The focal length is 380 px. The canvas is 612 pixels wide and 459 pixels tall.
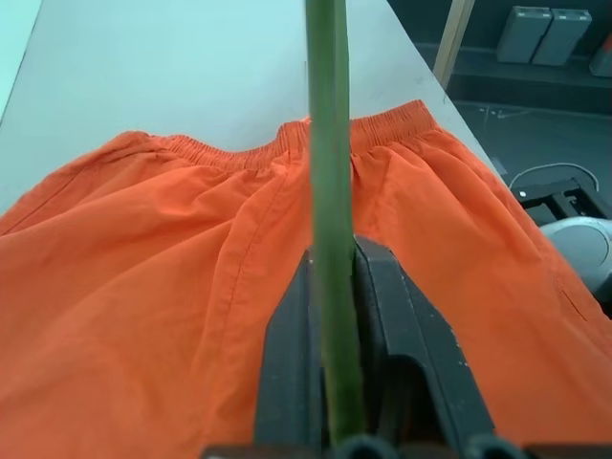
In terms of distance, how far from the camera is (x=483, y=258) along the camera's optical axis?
7.71 inches

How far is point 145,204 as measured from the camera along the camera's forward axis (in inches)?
8.20

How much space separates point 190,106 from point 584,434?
1.074ft

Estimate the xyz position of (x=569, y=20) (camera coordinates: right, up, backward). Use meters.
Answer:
(0.727, 0.575, -1.023)

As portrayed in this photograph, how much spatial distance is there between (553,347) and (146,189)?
225mm

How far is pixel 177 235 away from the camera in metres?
0.21

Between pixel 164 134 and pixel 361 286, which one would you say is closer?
pixel 361 286

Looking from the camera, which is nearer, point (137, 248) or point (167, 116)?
point (137, 248)

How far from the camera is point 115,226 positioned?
0.671 feet

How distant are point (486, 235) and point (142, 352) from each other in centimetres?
18.4

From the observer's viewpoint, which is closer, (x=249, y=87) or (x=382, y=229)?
(x=382, y=229)

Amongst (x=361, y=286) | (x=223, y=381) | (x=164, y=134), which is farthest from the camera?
(x=164, y=134)

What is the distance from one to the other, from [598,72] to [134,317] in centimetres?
142.5

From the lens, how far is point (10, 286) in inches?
7.59

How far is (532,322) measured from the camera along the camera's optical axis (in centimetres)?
18.0

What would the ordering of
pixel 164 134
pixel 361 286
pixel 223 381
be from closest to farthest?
pixel 361 286, pixel 223 381, pixel 164 134

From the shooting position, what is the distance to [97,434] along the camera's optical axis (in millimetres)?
156

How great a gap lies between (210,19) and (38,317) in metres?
0.33

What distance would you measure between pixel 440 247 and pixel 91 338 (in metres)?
0.18

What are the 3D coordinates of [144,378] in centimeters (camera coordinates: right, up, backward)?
(-7.3, -6.8, -16.8)

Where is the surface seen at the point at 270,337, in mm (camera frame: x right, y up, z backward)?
(-6, -19, -66)

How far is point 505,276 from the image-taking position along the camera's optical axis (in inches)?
7.52

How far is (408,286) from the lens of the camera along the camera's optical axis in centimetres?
7.2
